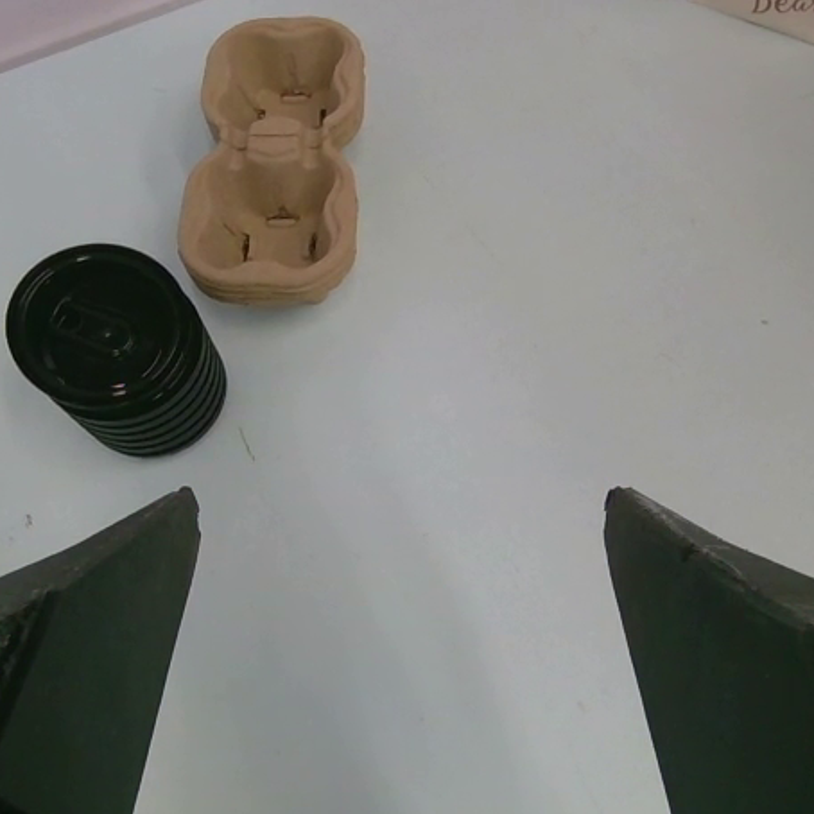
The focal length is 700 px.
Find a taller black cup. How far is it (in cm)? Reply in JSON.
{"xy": [106, 334], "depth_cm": 37.4}
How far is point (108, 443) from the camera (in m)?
0.400
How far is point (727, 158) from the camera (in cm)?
49.3
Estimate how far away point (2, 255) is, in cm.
49.2
